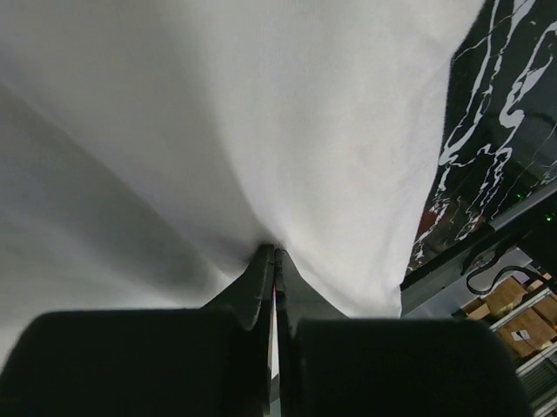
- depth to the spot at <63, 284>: 3.9 inches.
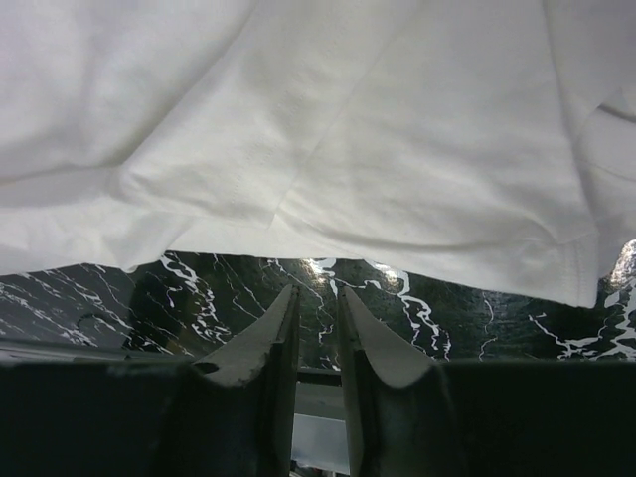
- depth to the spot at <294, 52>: 5.6 inches.
